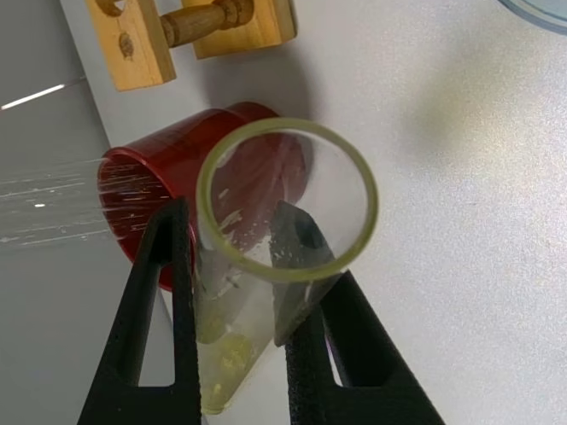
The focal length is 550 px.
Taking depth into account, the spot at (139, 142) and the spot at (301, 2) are 101 millimetres apart.
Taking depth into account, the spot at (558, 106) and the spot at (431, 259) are 94 millimetres apart.
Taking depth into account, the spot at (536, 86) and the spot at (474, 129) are 29 millimetres apart.
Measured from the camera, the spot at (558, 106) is 222 millimetres away.
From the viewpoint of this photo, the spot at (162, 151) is 255 millimetres away.
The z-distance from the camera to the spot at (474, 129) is 245 millimetres.
